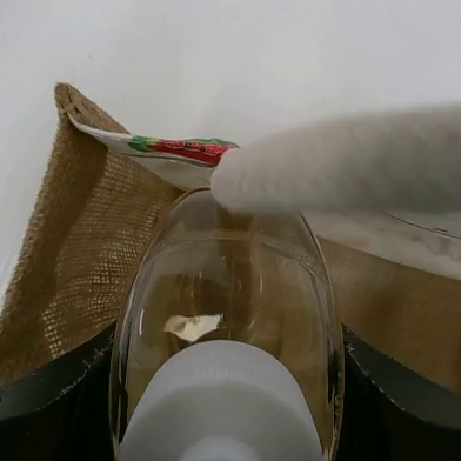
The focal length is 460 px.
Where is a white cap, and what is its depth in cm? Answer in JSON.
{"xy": [220, 449], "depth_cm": 6.9}
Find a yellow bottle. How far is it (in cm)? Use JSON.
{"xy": [228, 358], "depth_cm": 8.0}
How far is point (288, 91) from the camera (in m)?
0.298
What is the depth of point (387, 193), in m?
0.103
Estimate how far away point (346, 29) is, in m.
0.303
